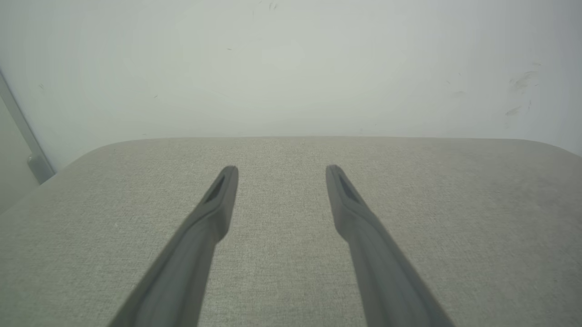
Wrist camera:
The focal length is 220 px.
Operator: In this picture, how far from the camera is the spot at (512, 19) (cm)?
Robot: 53.9
Operator: Could you estimate how far the spot at (62, 90) is from the camera (cm)?
Robot: 58.2
Operator: Can you estimate how far the spot at (296, 124) is from the spot at (430, 276) (cm)?
Robot: 50.4
Operator: Estimate the distance from the camera to the spot at (296, 124). (in cm)
Robot: 65.5
Operator: I'd like the distance from the camera to the spot at (430, 246). (in cm)
Robot: 23.6
Operator: camera distance: the spot at (493, 16) less than the spot at (430, 276)? Return a boolean.
Robot: False
Operator: 40 cm: is the spot at (82, 295) farther than that from the camera? Return a boolean.
Robot: False
